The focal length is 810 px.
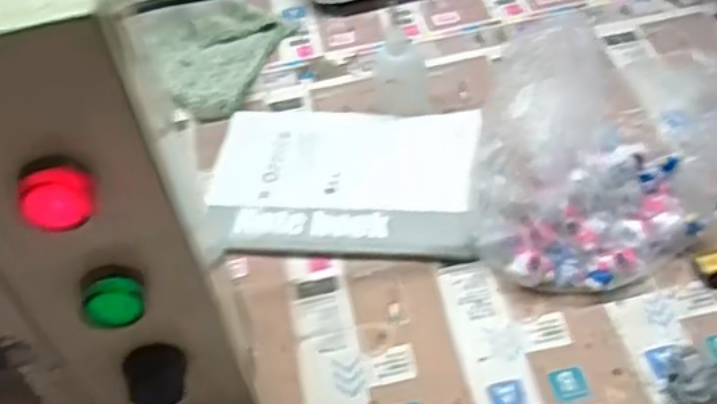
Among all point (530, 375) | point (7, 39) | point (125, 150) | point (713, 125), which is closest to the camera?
point (7, 39)

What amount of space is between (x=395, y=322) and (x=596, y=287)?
126 mm

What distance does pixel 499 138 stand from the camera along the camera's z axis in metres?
0.522

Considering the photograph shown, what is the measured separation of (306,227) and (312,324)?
7.6cm

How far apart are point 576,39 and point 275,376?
287 mm

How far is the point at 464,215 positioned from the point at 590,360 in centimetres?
12.1

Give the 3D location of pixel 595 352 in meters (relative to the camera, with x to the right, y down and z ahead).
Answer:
(0.140, 0.088, 0.482)

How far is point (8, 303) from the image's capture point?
0.365 m

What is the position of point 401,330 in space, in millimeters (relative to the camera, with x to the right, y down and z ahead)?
(27, 78, 505)

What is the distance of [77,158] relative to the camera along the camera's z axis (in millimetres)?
316

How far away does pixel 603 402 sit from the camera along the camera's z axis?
461mm

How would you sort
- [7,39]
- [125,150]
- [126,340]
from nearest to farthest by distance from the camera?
[7,39] < [125,150] < [126,340]

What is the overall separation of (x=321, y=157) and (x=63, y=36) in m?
0.337

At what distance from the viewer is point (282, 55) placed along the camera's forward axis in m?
0.703

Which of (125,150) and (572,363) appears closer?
(125,150)

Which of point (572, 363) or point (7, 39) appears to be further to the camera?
point (572, 363)

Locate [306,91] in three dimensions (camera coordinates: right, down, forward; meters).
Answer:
(-0.043, -0.092, 0.670)

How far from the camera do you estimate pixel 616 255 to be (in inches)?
19.75

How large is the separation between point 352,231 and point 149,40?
0.283 meters

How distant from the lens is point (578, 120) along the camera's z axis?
0.528 meters

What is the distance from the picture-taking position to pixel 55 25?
0.276 meters

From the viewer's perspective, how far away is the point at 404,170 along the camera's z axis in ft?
1.912
